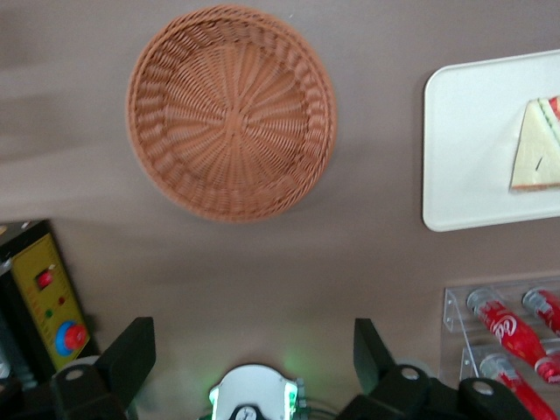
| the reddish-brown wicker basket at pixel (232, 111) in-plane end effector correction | Left by 61 millimeters, up by 147 millimeters |
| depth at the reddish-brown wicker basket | 508 millimeters |
